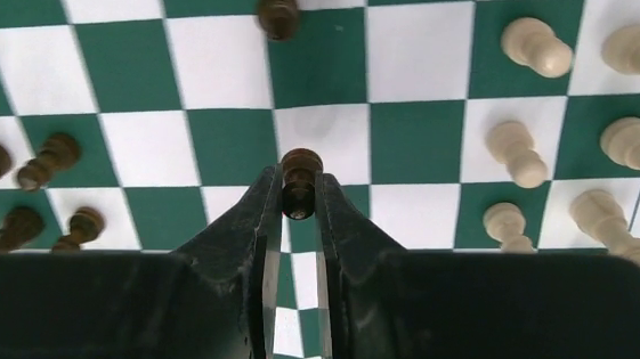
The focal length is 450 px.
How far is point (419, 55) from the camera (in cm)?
16.2
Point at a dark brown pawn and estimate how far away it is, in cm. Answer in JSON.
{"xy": [59, 153], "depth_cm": 18.3}
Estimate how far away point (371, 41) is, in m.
0.161
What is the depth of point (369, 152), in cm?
18.2
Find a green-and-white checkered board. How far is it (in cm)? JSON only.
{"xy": [100, 8], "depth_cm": 16.3}
